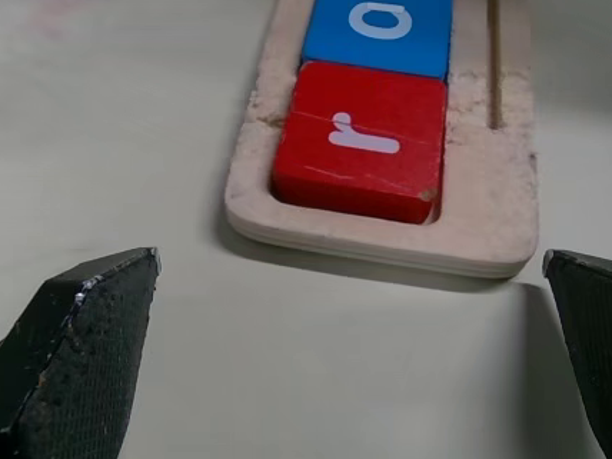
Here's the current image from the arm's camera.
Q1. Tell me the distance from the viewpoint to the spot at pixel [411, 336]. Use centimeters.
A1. About 10.2 cm

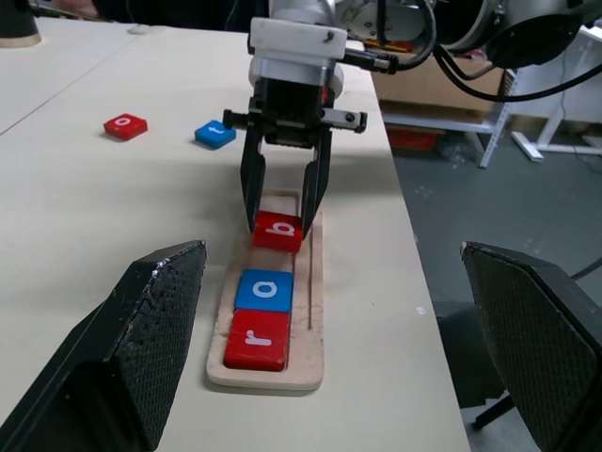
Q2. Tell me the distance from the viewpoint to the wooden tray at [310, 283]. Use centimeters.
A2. About 23.5 cm

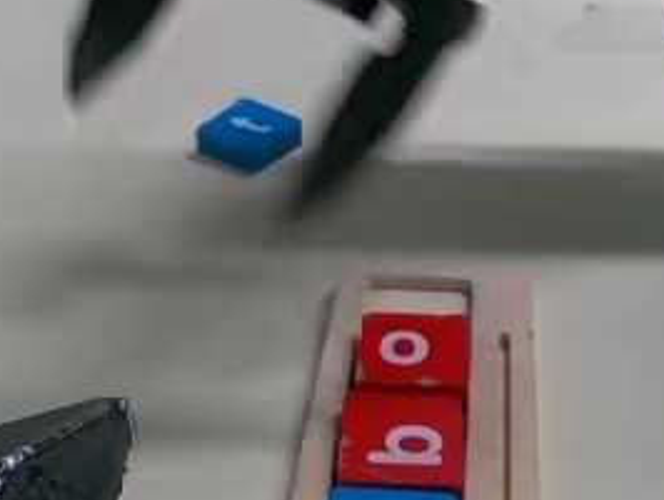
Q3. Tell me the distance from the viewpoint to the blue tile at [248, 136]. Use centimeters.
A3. About 38.3 cm

